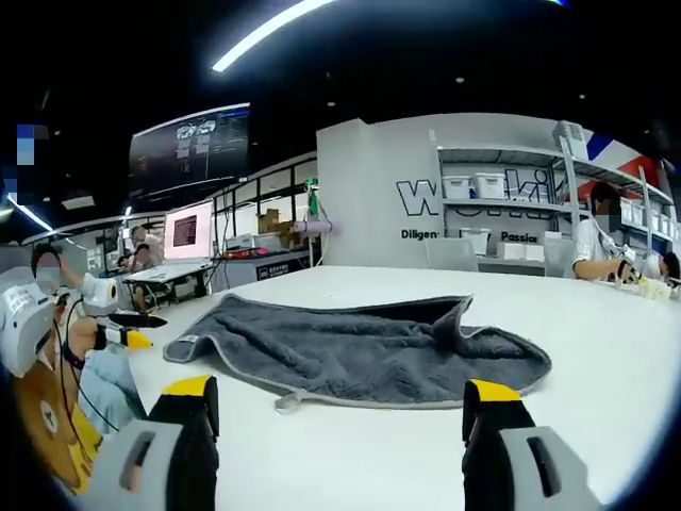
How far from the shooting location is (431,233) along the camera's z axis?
2.53 meters

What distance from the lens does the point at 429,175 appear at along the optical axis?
2378 millimetres

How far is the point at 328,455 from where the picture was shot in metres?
0.16

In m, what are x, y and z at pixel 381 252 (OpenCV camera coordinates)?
(0.504, -0.261, 2.851)

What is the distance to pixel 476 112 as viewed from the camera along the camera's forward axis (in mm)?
1873

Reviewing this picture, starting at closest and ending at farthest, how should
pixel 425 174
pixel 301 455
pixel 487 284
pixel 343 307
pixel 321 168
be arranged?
1. pixel 301 455
2. pixel 343 307
3. pixel 487 284
4. pixel 425 174
5. pixel 321 168

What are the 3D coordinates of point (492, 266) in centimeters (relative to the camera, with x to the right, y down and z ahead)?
(166.2, -7.3, 209.5)

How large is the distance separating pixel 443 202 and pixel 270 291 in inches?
70.53

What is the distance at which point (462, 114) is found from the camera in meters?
1.96

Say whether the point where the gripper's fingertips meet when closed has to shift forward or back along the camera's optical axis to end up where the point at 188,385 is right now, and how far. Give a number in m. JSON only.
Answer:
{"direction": "back", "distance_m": 0.050}

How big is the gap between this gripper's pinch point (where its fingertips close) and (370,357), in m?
0.20

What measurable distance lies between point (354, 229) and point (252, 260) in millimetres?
1298

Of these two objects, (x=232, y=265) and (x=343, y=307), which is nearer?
(x=343, y=307)

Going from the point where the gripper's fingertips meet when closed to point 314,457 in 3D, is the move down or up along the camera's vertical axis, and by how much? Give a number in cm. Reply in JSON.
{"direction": "down", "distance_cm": 11.7}

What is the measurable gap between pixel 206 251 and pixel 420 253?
7.954 ft

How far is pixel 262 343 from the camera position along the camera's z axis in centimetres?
34.8

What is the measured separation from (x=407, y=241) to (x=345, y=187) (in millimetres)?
1029

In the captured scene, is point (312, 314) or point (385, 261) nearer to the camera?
point (312, 314)

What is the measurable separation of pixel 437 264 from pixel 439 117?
205.7 centimetres

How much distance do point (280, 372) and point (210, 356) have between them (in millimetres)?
157

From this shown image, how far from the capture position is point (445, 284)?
2.520 feet

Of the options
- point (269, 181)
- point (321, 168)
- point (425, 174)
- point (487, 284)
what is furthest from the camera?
point (269, 181)

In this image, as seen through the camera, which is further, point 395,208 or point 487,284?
point 395,208

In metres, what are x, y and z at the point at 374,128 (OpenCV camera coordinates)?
(0.425, -1.934, 2.528)

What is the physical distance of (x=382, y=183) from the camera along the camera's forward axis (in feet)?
8.69

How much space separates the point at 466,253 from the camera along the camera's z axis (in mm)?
1500

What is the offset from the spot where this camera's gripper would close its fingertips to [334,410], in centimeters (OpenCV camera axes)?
(-2.0, 10.4, 9.9)
